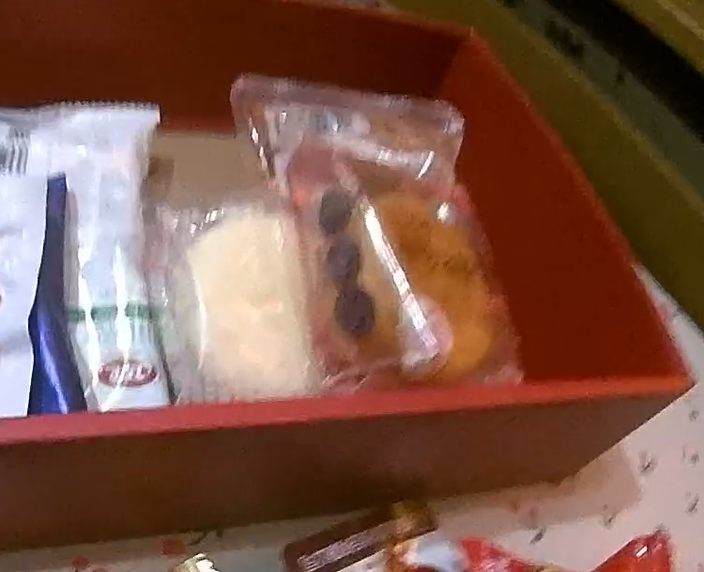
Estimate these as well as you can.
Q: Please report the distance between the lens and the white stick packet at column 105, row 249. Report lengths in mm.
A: 203 millimetres
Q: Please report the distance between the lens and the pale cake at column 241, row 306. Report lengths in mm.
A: 178 millimetres
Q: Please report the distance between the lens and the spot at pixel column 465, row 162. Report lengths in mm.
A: 307 millimetres
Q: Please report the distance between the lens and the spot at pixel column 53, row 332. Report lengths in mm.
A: 170 millimetres
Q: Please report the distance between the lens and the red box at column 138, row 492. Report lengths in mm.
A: 146 millimetres
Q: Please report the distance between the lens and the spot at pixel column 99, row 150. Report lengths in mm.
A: 222 millimetres
